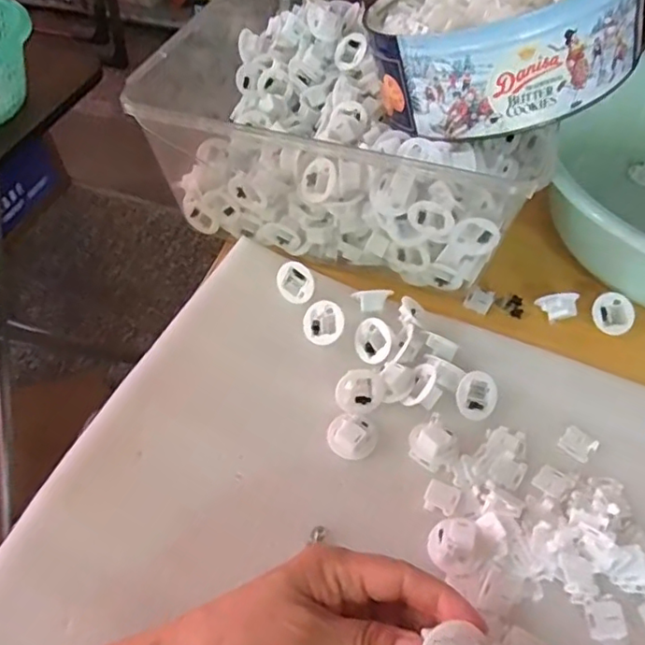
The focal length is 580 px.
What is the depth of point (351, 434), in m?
0.37
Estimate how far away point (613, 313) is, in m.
0.45
